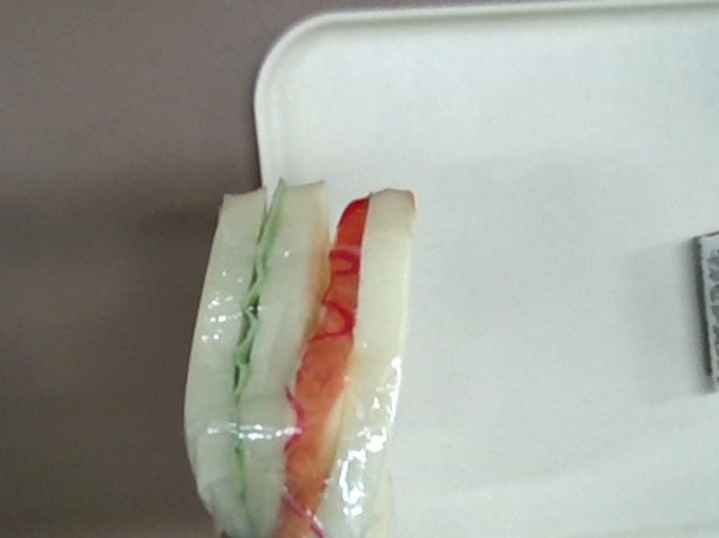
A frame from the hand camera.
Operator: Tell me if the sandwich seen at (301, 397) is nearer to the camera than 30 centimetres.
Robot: Yes
